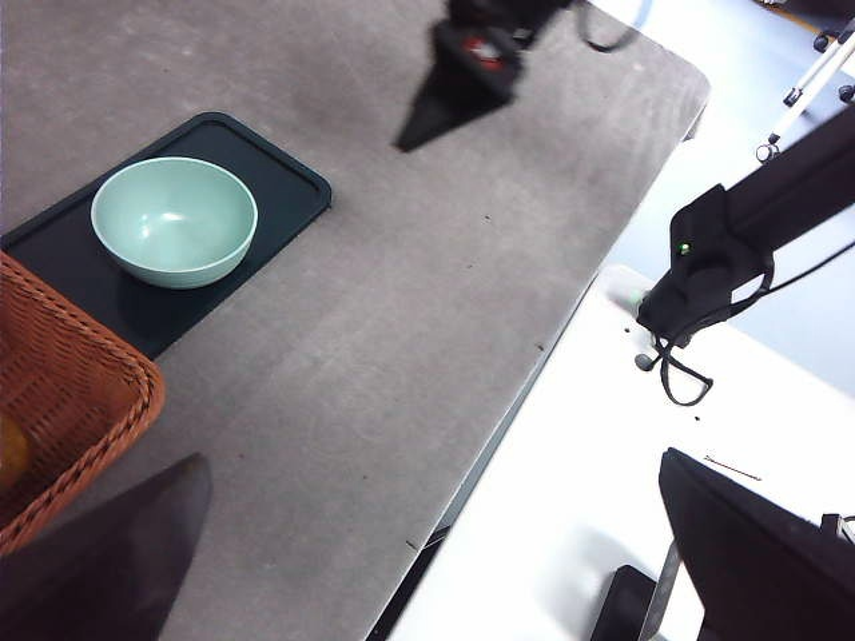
Q: How deep is the wicker basket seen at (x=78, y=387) relative to the fingertips, in the gripper's pointing direction?
A: roughly 0.282 m
Q: By how much, and which way, is the wicker basket off to the side of the gripper?
A: left: 0.255 m
